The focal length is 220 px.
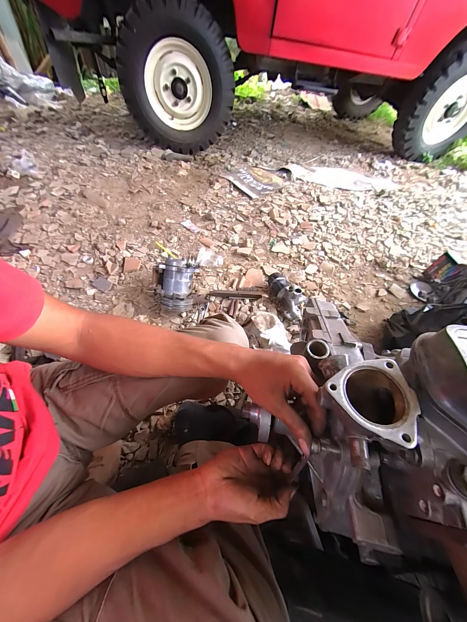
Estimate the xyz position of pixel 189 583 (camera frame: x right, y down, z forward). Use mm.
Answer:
(-47, 292, 233)

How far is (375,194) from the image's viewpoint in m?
1.66

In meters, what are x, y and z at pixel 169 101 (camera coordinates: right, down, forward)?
(-0.468, -1.526, 1.588)

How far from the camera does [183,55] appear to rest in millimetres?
1406

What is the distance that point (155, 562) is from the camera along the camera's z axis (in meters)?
0.26

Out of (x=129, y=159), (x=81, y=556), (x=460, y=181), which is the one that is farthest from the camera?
(x=460, y=181)

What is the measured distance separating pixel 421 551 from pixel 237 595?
8.05 inches

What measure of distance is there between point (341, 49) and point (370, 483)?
2387 mm

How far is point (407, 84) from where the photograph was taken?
172.1cm

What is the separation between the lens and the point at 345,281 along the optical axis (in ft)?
3.64

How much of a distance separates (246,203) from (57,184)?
1.21 meters

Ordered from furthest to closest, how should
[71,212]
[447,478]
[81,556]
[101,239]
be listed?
[71,212], [101,239], [81,556], [447,478]

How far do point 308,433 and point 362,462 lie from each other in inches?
2.10

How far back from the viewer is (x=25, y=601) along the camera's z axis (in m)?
0.22

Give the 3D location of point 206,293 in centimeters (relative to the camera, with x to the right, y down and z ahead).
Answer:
(-12.2, -7.8, 98.7)

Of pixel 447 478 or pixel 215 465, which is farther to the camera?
pixel 215 465

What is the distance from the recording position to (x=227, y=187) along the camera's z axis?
1535 mm

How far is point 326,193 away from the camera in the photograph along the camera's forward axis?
62.37 inches

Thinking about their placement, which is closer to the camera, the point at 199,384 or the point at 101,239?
the point at 199,384

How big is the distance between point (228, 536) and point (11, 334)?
36.2 cm

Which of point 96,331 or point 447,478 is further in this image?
point 96,331

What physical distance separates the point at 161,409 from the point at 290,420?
1.964 feet

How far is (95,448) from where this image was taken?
0.39 metres
